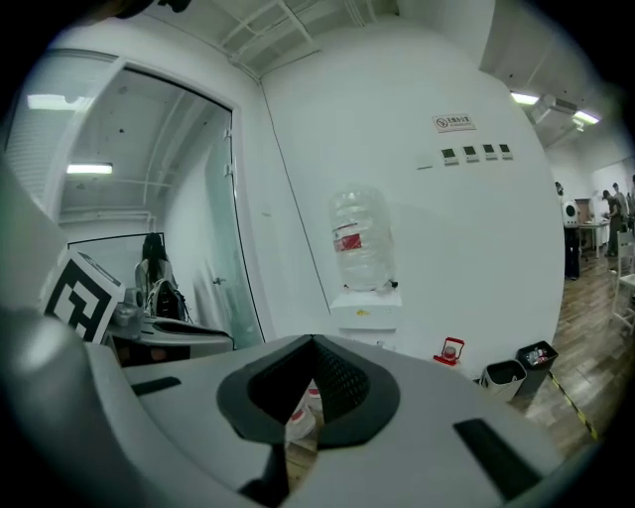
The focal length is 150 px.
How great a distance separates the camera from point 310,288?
3.073 ft

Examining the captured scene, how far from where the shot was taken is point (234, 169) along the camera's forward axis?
788 millimetres

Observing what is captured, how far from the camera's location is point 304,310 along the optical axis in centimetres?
97.7

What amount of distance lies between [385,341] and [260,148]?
4.661ft

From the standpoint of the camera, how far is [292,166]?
0.88m

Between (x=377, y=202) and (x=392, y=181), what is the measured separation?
0.28 m

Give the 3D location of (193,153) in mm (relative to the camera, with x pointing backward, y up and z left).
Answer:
(-1500, 1436, 1719)

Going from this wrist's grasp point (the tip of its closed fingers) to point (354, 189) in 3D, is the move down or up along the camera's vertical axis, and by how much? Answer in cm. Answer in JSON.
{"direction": "up", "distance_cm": 32.1}

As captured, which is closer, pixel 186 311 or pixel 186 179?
pixel 186 311

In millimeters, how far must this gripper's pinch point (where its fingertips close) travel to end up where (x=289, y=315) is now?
978

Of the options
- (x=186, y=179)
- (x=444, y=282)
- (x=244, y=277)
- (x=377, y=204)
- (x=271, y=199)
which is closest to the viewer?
(x=377, y=204)

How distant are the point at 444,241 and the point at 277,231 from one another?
97.8cm

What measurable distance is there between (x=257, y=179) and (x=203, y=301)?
5.633ft

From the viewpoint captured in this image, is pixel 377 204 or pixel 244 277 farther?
pixel 244 277

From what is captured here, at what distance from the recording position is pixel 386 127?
63.9 centimetres

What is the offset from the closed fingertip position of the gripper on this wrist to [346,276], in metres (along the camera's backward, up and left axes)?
(-0.533, -0.036, -0.136)

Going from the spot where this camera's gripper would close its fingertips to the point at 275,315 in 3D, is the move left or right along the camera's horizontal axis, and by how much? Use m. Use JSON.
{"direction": "left", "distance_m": 0.259}

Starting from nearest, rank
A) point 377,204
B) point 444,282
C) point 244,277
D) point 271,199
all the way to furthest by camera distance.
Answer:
point 377,204
point 444,282
point 244,277
point 271,199

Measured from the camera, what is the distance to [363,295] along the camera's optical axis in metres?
0.62

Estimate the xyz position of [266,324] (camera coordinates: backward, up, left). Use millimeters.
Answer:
(-844, -423, 308)

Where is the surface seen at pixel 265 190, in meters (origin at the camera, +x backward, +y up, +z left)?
(-0.963, 0.450, 0.357)

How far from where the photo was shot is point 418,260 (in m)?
0.68

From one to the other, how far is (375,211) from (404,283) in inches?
16.95

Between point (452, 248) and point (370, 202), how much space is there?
0.51m

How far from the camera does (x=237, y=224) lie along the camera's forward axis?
0.80 m

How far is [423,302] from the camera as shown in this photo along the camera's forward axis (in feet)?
2.24
